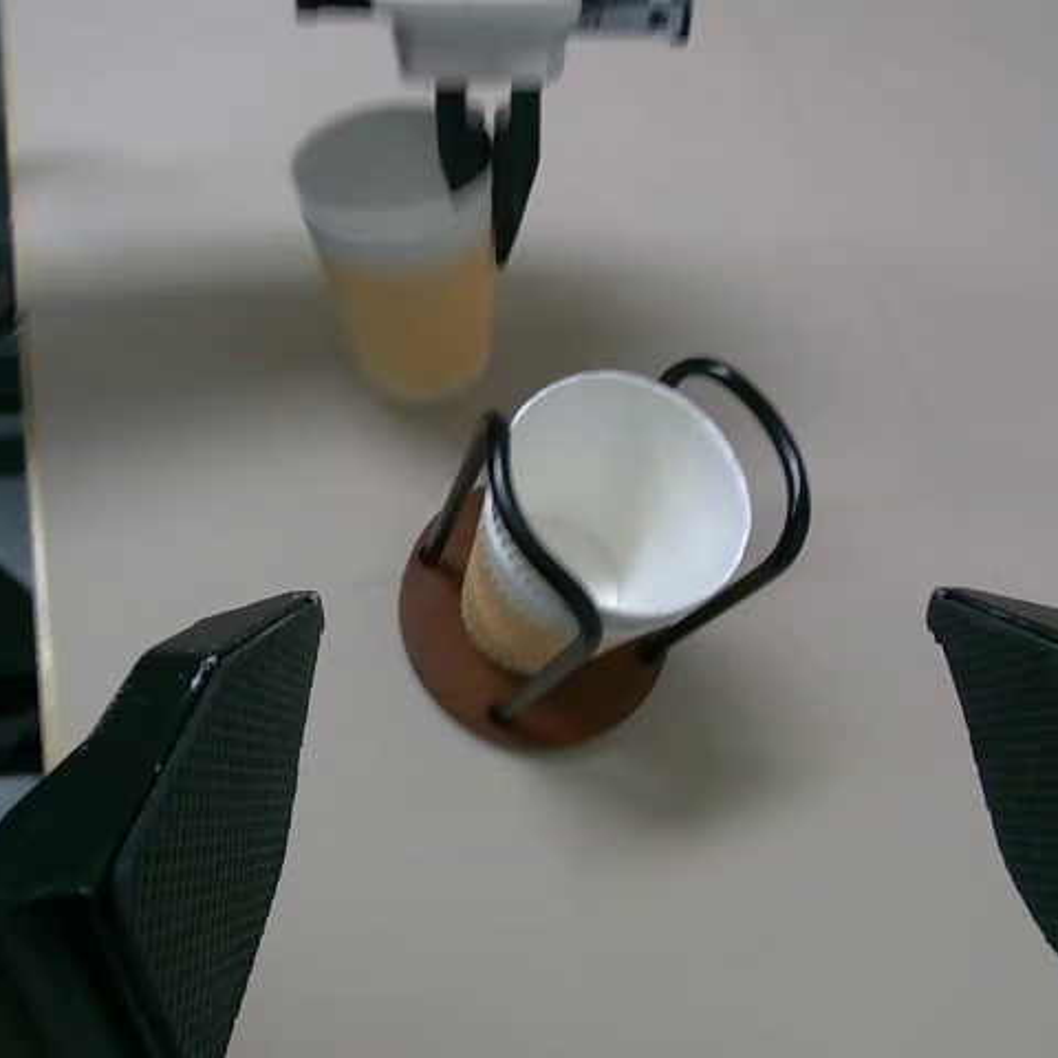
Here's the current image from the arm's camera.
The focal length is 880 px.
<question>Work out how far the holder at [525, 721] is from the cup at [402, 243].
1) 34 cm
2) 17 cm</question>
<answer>2) 17 cm</answer>
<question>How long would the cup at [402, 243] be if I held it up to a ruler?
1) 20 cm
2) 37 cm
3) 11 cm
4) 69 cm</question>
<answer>3) 11 cm</answer>
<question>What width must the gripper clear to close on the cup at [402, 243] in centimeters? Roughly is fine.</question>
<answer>6 cm</answer>
